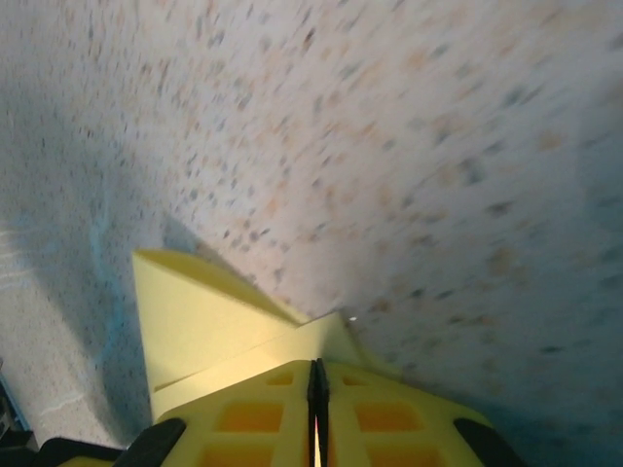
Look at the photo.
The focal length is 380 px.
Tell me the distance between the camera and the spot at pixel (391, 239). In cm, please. 7.6
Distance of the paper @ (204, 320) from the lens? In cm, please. 11.6
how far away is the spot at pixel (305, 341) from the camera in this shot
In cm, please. 9.5
